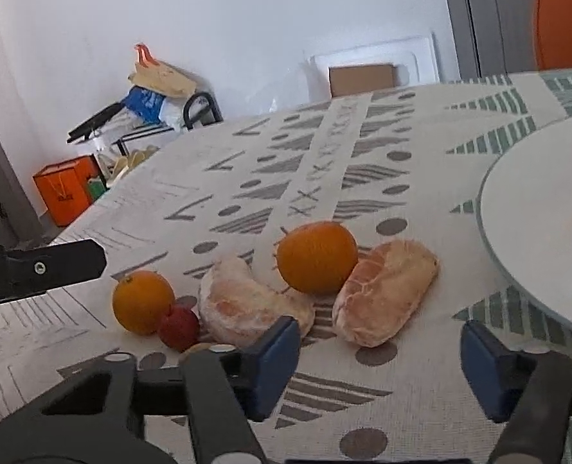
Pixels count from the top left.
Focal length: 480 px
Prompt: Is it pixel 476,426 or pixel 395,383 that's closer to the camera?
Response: pixel 476,426

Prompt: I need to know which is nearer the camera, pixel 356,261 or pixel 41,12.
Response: pixel 356,261

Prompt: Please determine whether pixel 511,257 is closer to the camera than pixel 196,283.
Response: Yes

